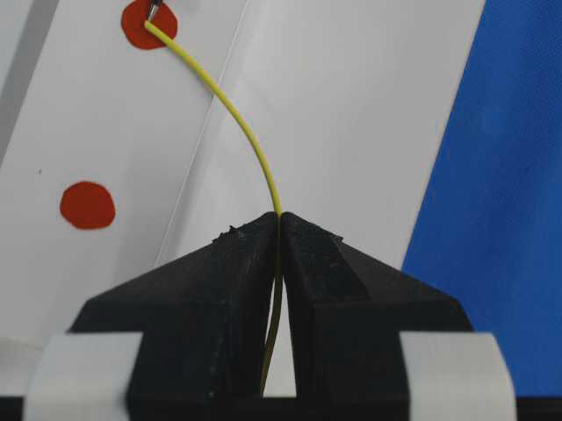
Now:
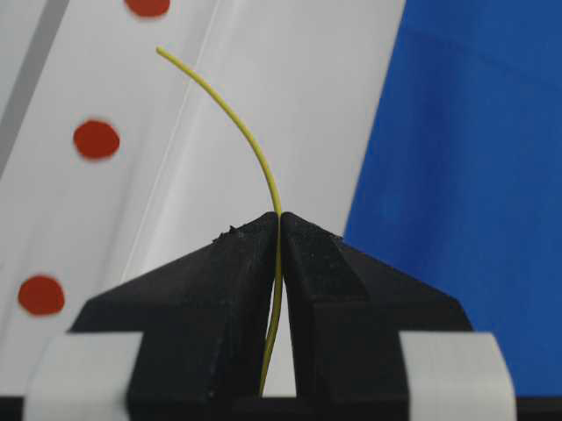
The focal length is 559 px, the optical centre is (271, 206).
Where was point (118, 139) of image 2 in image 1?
[175, 21]
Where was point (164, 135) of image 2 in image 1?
[230, 19]
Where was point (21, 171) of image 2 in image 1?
[61, 58]
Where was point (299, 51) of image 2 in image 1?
out of view
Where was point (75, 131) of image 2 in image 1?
[125, 10]
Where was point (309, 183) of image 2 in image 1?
[396, 87]
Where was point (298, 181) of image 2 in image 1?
[382, 85]
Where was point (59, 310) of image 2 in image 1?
[107, 226]
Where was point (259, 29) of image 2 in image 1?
out of view
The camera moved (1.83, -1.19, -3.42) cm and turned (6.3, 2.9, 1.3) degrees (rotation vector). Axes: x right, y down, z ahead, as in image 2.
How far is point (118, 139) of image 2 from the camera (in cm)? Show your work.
Same point in image 1: (175, 21)
Lens distortion: small
Corrected for the turn = (175, 21) rotated by (-6.3, -2.9, -1.3) degrees = (145, 88)
Shift in y = 88 - 139 = -51 px
Pixels from centre = 88 - 206 = -118 px
Depth = (focal length · move down - pixels from centre · move ahead) / shift = (559 · (-1.19) - (-118) · (-3.42)) / (-51) = (-665.21 - 403.56) / (-51) = -1068.77 / (-51) = 21.0 cm
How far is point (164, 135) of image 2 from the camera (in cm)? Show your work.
Same point in image 1: (230, 19)
Lens distortion: small
Corrected for the turn = (230, 19) rotated by (-6.3, -2.9, -1.3) degrees = (200, 86)
Shift in y = 86 - 135 = -49 px
Pixels from centre = 86 - 206 = -120 px
Depth = (focal length · move down - pixels from centre · move ahead) / shift = (559 · (-1.19) - (-120) · (-3.42)) / (-49) = (-665.21 - 410.4) / (-49) = -1075.61 / (-49) = 22.0 cm
